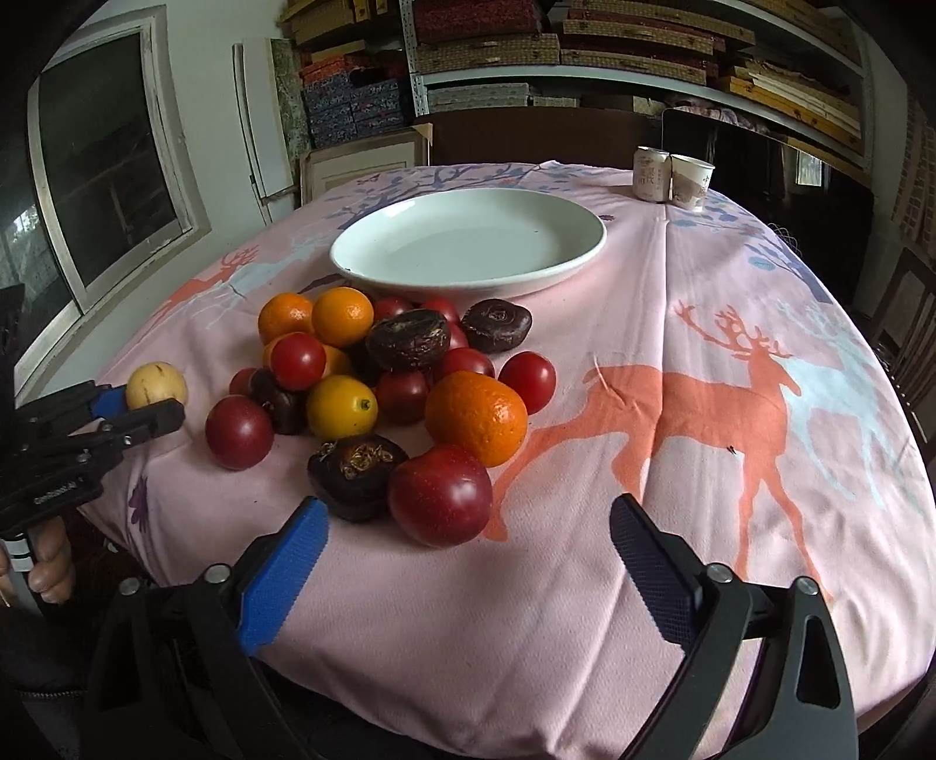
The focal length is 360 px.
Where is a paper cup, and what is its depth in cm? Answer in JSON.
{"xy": [690, 172], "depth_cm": 39.1}
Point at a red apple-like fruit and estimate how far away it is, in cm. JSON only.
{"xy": [440, 494], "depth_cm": 11.9}
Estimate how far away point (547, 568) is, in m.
0.121
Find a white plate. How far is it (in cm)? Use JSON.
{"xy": [479, 241], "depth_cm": 34.0}
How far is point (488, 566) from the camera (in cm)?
12.4
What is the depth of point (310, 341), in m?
0.166
